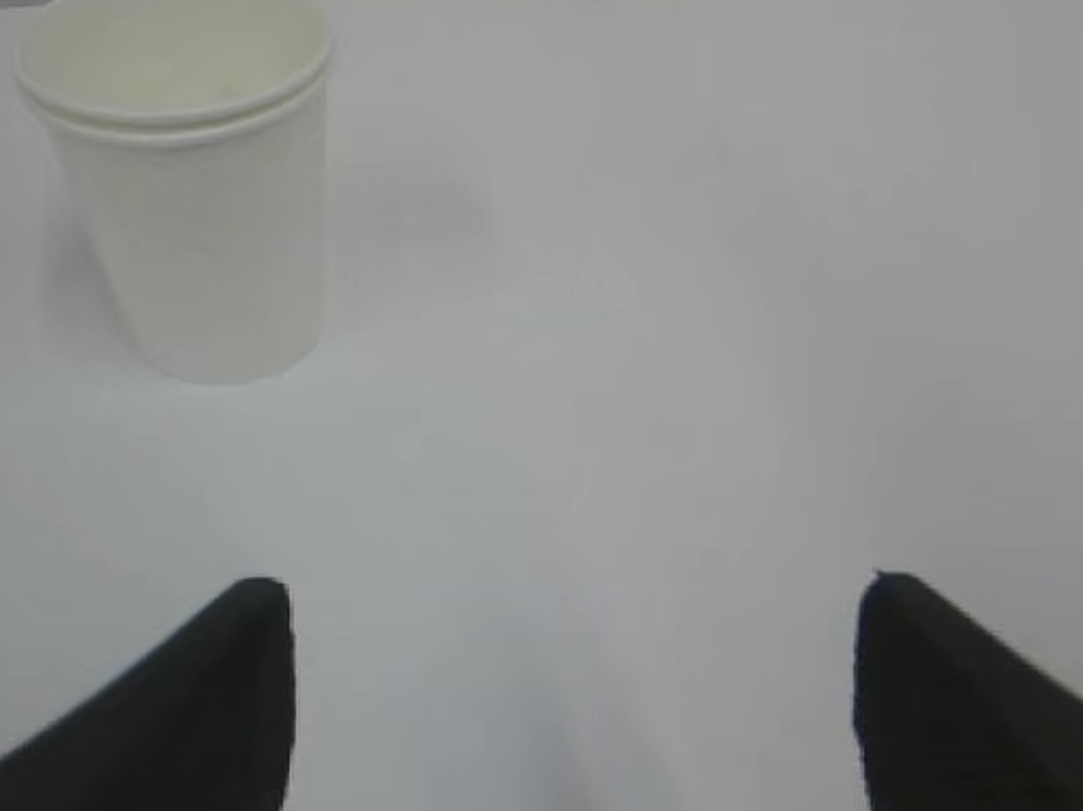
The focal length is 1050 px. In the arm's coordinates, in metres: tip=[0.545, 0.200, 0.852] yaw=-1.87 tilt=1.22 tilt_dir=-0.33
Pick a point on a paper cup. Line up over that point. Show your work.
Paper cup: pixel (189, 179)
Where the gripper would land: below the picture
Gap right in the picture: about -0.083 m
Gap up in the picture: about 0.134 m
Picture right, in the arm's axes = (cos(yaw), sin(yaw)) = (cos(-1.87), sin(-1.87)) = (-0.295, -0.956)
Picture up, in the arm's axes = (-sin(yaw), cos(yaw)) = (0.956, -0.295)
Move = gap right * picture right + gap up * picture up = -0.083 * (-0.295, -0.956) + 0.134 * (0.956, -0.295) = (0.153, 0.040) m
Target = tip + move = (0.545, 0.200) + (0.153, 0.040) = (0.698, 0.240) m
Distance to move = sqrt(0.153^2 + 0.040^2) = 0.158 m
Lined up before moving (within 0.02 m)? 0.158 >= 0.02, so no
